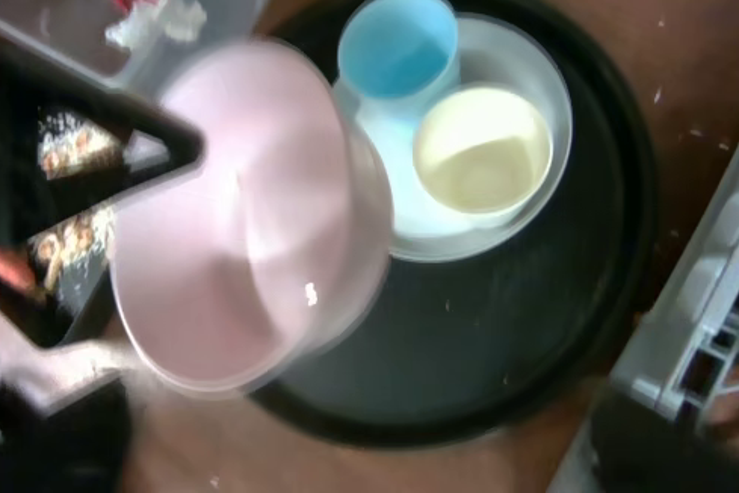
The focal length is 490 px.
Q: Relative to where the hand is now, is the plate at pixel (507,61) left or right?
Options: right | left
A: right
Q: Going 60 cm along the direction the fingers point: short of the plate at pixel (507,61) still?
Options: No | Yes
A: No
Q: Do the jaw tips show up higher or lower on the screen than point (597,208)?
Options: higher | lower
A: lower
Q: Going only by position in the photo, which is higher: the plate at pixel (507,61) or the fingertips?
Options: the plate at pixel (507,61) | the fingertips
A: the plate at pixel (507,61)
